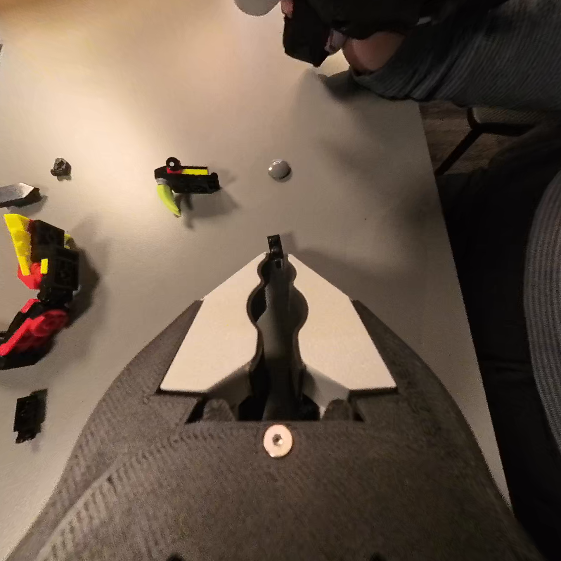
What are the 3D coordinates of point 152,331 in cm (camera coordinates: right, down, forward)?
(-7.7, 3.0, 14.1)

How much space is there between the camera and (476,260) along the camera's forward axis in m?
0.211

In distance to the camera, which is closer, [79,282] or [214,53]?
[79,282]

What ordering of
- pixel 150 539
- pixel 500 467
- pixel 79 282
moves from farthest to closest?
pixel 79 282 → pixel 500 467 → pixel 150 539

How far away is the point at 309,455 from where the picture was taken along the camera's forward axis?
4.8cm

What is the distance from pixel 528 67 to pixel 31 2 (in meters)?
0.434

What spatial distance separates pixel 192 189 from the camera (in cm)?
16.2

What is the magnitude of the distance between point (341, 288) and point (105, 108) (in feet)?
0.765

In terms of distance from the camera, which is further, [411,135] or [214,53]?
[214,53]

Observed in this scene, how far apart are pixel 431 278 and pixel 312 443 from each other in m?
0.142

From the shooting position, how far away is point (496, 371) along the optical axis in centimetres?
18.4

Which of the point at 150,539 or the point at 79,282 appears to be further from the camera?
the point at 79,282

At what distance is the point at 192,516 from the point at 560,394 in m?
0.226

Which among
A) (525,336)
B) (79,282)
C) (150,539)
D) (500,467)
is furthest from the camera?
(525,336)

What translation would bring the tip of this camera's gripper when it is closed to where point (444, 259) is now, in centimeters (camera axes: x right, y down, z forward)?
(10.9, 0.1, 0.4)

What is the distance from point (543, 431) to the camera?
163 mm

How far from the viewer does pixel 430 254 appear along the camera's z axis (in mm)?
157

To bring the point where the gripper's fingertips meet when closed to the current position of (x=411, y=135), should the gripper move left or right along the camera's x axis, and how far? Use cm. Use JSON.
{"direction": "right", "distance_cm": 10.2}

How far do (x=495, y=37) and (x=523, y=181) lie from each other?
0.400 feet

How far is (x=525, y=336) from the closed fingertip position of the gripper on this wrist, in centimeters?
18.5

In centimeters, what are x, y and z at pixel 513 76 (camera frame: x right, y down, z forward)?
(17.2, -15.0, 17.4)

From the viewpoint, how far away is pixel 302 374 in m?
0.072

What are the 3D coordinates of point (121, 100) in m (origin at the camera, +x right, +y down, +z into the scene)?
(-0.129, -0.146, 0.192)

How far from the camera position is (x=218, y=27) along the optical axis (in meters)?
0.218

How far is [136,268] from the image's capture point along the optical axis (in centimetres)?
15.2

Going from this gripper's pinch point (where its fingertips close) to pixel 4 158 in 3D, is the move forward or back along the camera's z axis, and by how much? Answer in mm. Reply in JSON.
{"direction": "forward", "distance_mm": 22}

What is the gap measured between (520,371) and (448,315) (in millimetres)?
86
